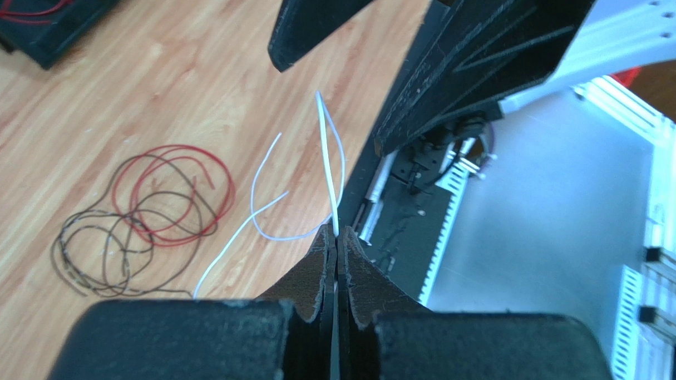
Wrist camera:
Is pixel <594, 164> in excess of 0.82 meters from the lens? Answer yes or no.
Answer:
no
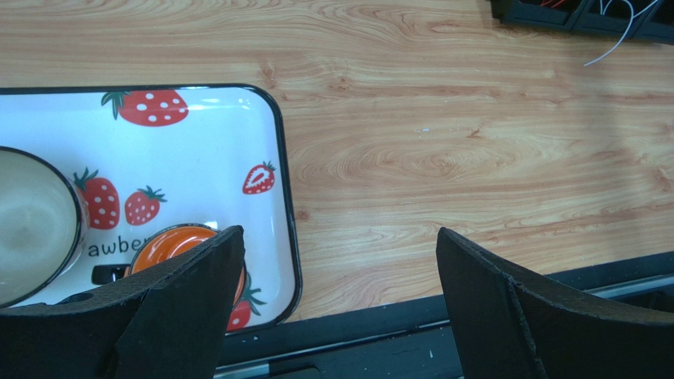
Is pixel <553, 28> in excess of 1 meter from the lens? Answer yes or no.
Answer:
no
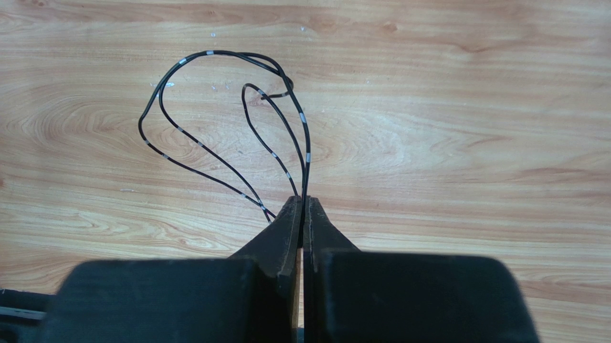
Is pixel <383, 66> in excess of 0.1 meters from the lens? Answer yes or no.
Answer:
yes
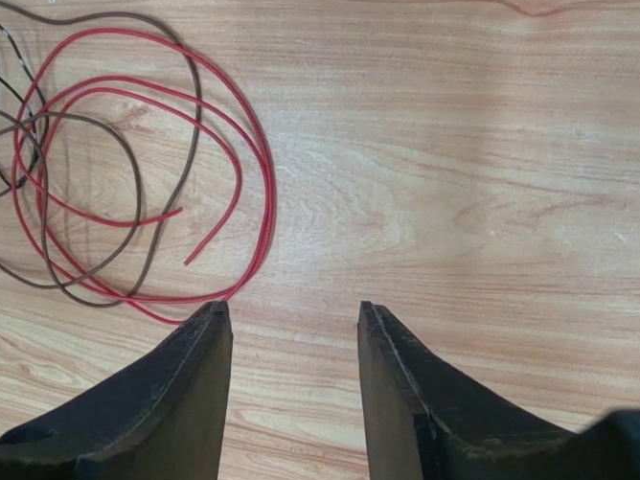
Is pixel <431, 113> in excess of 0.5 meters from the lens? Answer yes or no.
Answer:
no
